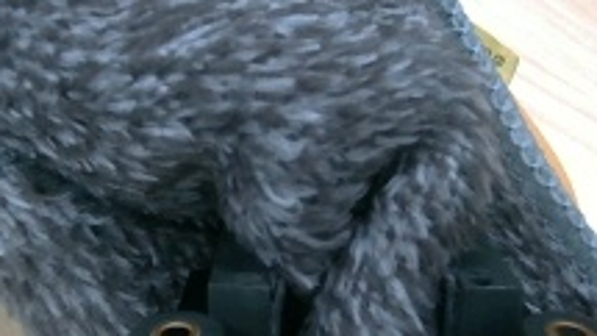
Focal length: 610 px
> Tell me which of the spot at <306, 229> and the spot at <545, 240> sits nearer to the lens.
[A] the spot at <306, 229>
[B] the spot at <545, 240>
A
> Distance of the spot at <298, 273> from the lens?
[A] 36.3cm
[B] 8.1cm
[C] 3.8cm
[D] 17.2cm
B
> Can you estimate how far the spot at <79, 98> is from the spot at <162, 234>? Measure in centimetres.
2.4cm
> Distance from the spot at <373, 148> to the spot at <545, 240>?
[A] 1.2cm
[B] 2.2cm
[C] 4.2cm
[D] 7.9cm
C
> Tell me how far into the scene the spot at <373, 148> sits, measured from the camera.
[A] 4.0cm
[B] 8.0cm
B
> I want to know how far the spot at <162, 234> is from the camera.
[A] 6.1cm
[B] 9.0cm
B
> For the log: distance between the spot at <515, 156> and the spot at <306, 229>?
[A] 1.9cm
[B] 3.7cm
B
